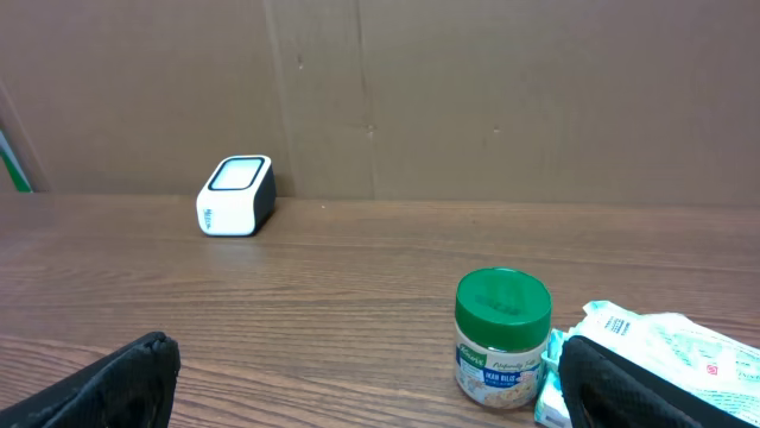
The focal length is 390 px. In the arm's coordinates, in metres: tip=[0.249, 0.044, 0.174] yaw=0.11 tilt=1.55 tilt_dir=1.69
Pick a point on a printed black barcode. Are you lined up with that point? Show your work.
Printed black barcode: pixel (619, 326)
Spot straight below the gripper: below the image
Offset right in the image ≈ 0.157 m
Offset up in the image ≈ 0.135 m
Image right, in the arm's axes = (cos(yaw), sin(yaw)) = (cos(0.11), sin(0.11)) = (0.994, 0.110)
Image up, in the arm's axes = (-sin(yaw), cos(yaw)) = (-0.110, 0.994)
Move = offset right * image right + offset up * image up = 0.157 * (0.994, 0.110) + 0.135 * (-0.110, 0.994) = (0.141, 0.151) m
Goal = tip + move = (0.249, 0.044) + (0.141, 0.151) = (0.390, 0.195) m
Length of the move = sqrt(0.141^2 + 0.151^2) = 0.207 m
Lined up (within 0.02 m)? 0.207 >= 0.02, so no
